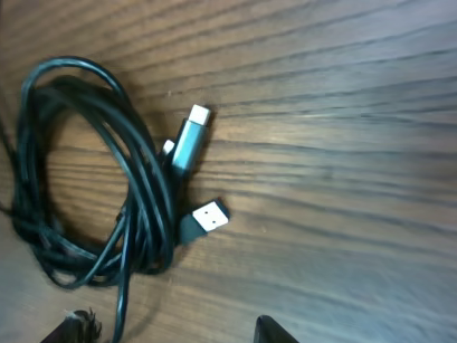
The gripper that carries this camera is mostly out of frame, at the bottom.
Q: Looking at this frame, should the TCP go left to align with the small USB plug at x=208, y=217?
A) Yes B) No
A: B
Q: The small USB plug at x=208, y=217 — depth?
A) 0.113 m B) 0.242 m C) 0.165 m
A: C
